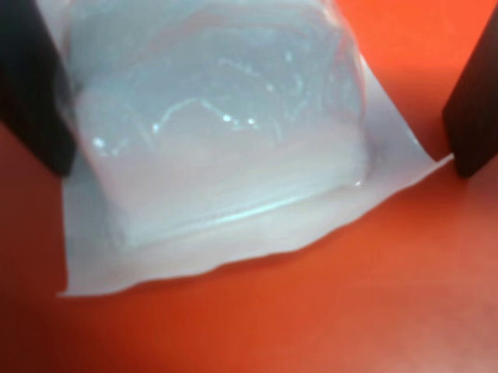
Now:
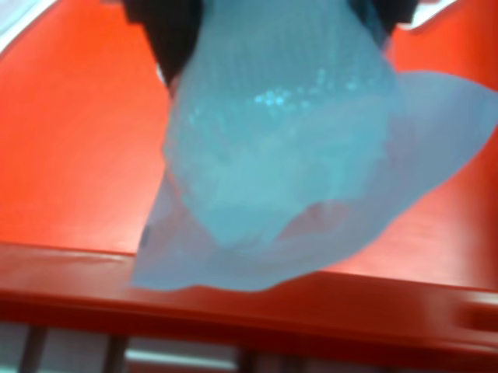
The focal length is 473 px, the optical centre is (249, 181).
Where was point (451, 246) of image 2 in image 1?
out of view
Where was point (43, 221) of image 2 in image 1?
out of view
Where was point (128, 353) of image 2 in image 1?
out of view
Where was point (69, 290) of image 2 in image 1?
out of view
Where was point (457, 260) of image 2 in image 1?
out of view
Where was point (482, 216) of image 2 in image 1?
out of view
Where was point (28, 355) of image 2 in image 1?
out of view
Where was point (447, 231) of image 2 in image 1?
out of view
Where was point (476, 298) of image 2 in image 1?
out of view
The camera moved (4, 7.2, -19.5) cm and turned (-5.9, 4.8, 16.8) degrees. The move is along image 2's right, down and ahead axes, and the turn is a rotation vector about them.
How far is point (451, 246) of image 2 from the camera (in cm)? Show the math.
Match in image 1: out of view, so can't triangulate
Estimated depth ≈ 22.5 cm
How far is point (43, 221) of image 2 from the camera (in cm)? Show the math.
Match in image 1: out of view, so can't triangulate
Estimated depth ≈ 24.8 cm
